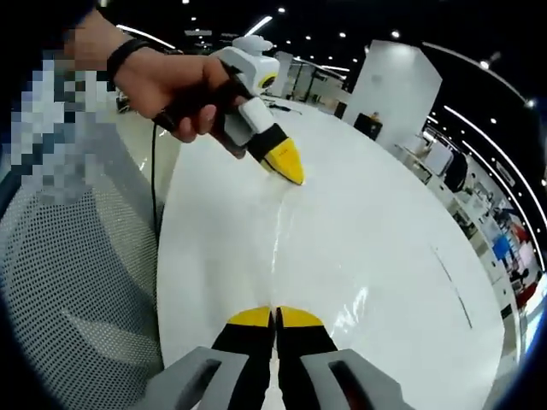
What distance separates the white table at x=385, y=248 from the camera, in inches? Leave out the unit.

12

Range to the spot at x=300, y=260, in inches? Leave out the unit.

9

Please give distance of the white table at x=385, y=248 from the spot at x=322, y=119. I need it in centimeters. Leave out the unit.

112

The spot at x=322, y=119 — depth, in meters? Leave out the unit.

1.12

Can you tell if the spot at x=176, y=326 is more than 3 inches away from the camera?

yes

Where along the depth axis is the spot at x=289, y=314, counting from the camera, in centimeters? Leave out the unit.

9

